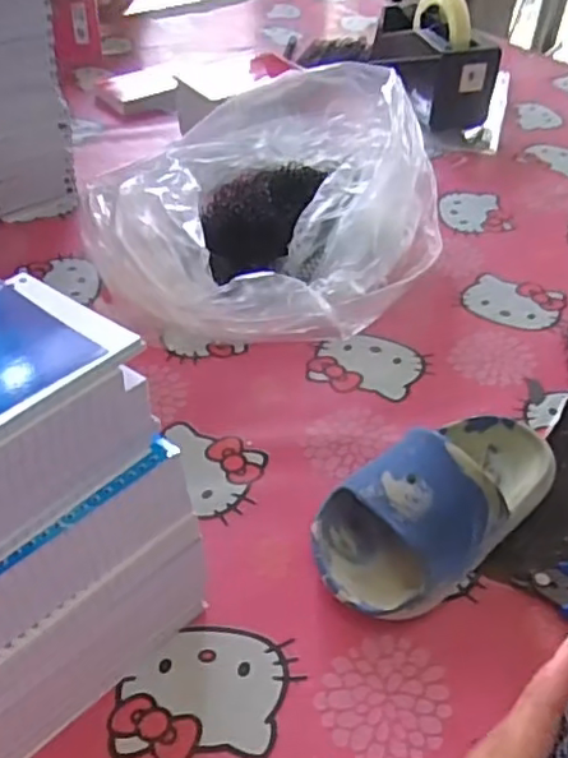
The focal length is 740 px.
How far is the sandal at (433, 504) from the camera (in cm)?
43.2
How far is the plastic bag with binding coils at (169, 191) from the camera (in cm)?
62.0
